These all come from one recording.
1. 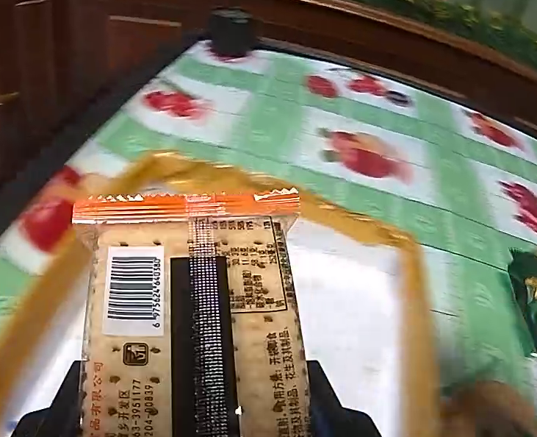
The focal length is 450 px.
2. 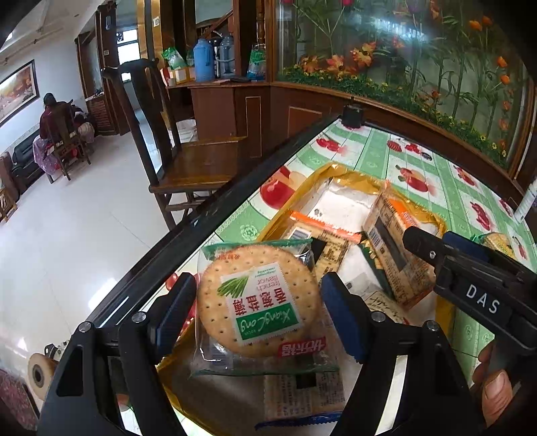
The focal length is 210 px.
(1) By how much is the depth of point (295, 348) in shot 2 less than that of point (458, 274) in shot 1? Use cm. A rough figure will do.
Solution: 23 centimeters
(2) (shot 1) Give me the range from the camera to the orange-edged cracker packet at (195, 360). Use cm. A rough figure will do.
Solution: 10 centimeters
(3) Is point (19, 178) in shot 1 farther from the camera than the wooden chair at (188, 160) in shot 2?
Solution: nope
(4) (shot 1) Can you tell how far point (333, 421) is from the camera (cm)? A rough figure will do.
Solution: 9 centimeters
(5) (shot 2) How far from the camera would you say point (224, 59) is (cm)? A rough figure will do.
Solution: 114 centimeters
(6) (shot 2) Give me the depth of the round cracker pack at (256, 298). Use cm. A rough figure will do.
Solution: 11 centimeters
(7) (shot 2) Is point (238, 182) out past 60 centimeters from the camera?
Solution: nope
